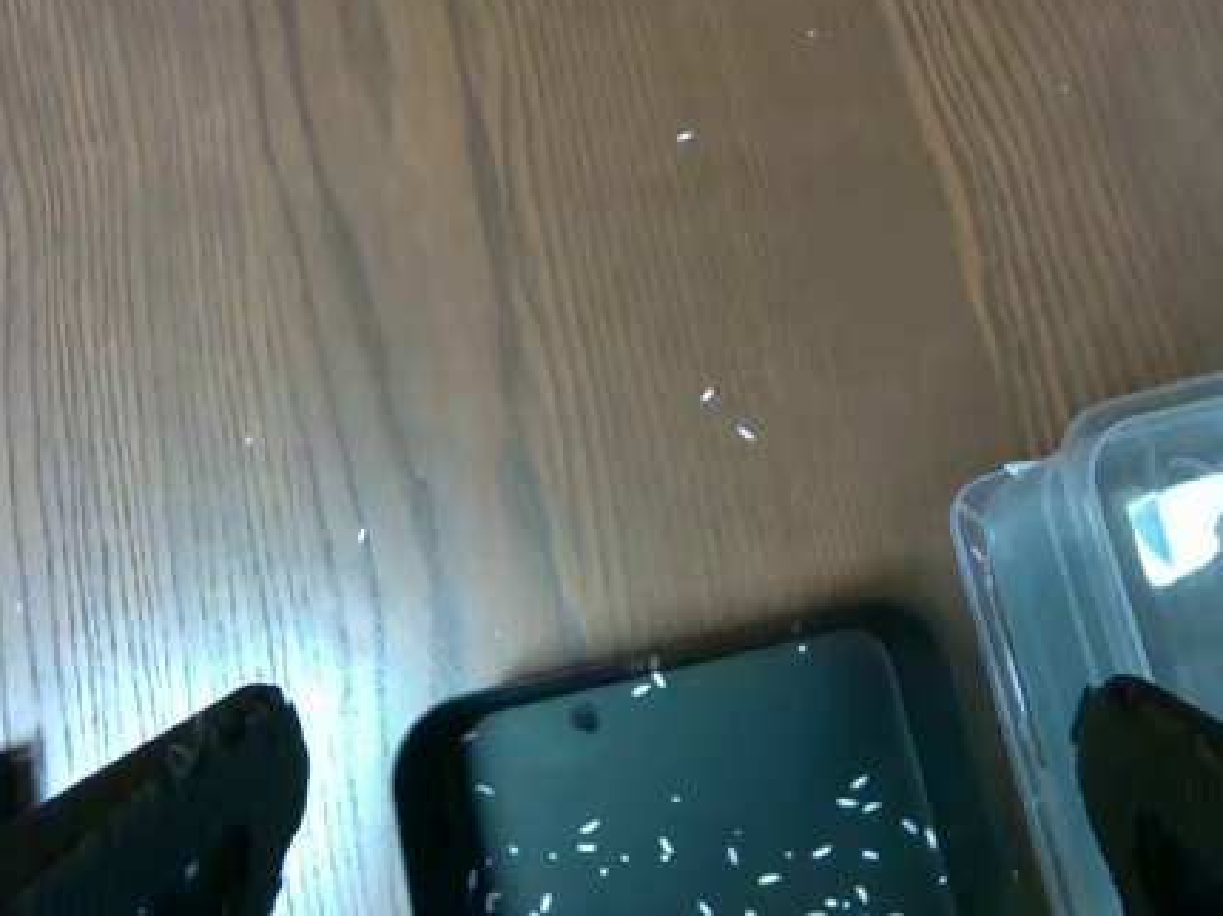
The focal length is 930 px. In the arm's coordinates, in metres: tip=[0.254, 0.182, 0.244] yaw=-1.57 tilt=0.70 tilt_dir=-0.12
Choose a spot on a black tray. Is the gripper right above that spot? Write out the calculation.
Black tray: at (698, 755)
Going straight down, the gripper lands at: (610, 660)
Error right in the image ≈ 0.032 m
Error up in the image ≈ -0.033 m
Image right, in the arm's axes = (cos(yaw), sin(yaw)) = (cos(-1.57), sin(-1.57)) = (0.001, -1.000)
Image up, in the arm's axes = (-sin(yaw), cos(yaw)) = (1.000, 0.001)
Move = error right * image right + error up * image up = 0.032 * (0.001, -1.000) + (-0.033) * (1.000, 0.001) = (-0.033, -0.032) m
Target = tip + move = (0.254, 0.182) + (-0.033, -0.032) = (0.221, 0.150) m
Length of the move = sqrt((-0.033)^2 + (-0.032)^2) = 0.046 m
Lined up (within 0.02 m)? 0.046 >= 0.02, so no
